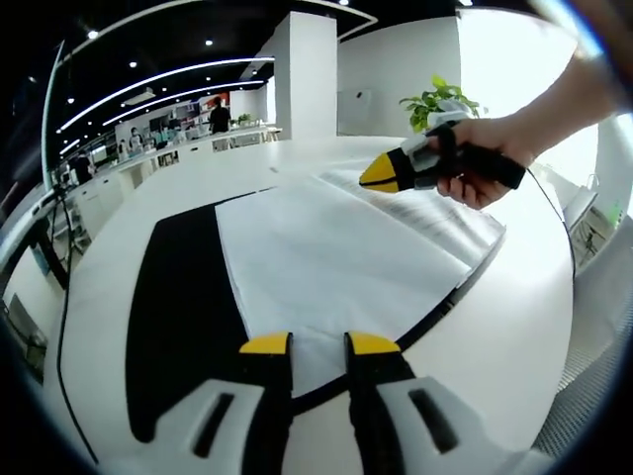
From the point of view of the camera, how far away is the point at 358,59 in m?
2.618

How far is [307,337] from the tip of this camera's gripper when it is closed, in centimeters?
1.3

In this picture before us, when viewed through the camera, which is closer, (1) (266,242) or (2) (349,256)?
(2) (349,256)

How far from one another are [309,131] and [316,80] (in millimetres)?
771

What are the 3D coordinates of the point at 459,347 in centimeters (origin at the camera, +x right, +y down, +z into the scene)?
(9.6, 7.6, 10.4)

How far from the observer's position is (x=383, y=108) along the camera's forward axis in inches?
104.57

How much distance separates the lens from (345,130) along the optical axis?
3360 mm

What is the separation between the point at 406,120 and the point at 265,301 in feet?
10.186

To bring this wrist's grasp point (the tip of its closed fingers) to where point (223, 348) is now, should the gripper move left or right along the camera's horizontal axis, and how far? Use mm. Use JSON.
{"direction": "left", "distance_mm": 67}

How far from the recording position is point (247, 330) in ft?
0.410

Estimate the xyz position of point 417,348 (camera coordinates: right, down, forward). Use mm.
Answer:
(64, 72, 110)

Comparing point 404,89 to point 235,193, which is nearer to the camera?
point 235,193

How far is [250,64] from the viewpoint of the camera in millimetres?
4282

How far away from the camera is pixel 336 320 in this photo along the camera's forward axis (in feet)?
0.428

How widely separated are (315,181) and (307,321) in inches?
10.22

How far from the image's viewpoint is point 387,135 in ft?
9.181

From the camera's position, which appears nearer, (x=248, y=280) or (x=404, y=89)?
(x=248, y=280)

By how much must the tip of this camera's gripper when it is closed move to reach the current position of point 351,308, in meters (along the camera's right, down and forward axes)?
(0.019, -0.010, 0.022)

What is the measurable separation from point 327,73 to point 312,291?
10.449 ft

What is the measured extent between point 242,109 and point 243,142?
310.8cm

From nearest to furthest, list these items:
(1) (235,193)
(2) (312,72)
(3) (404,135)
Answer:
(1) (235,193) < (2) (312,72) < (3) (404,135)

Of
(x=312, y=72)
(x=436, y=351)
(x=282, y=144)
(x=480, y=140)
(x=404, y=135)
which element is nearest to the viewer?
(x=436, y=351)

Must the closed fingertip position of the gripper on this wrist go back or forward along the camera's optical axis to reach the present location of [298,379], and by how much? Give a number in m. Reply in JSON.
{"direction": "back", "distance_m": 0.019}

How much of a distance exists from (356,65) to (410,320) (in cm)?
405.9

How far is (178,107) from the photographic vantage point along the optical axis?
10.498ft

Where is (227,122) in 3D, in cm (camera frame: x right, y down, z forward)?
(-193.0, -243.2, 360.3)

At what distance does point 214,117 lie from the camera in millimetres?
3415
